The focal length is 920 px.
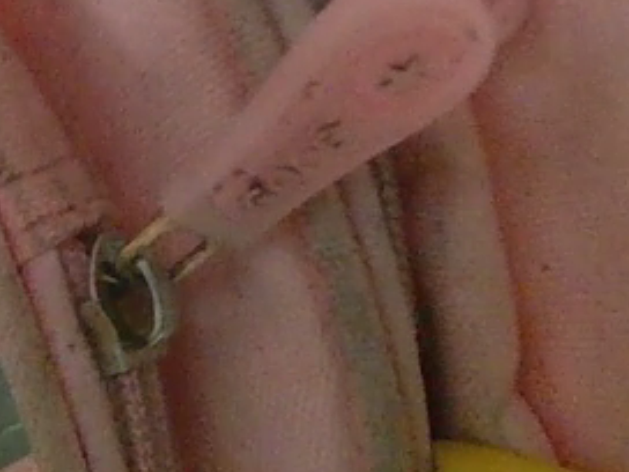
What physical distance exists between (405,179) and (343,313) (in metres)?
0.014

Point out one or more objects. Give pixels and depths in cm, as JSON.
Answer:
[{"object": "metal slider", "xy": [132, 297], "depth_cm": 8.5}]

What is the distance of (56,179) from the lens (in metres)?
0.086

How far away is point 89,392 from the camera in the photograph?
82 millimetres

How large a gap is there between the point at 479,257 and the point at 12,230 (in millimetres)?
44

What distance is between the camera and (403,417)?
88mm

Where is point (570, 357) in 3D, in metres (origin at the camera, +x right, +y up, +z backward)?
(0.024, -0.011, -0.093)

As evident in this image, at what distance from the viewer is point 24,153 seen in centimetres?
8.5

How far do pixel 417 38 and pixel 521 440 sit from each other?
4.2 centimetres

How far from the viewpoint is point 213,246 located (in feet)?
0.273

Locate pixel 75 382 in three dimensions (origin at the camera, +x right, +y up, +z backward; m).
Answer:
(-0.022, -0.013, -0.082)

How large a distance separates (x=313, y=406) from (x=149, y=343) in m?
0.017

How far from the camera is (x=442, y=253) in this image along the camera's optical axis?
0.297 feet

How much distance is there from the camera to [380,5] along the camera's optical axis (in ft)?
0.228

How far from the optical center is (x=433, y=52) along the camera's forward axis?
7.2cm
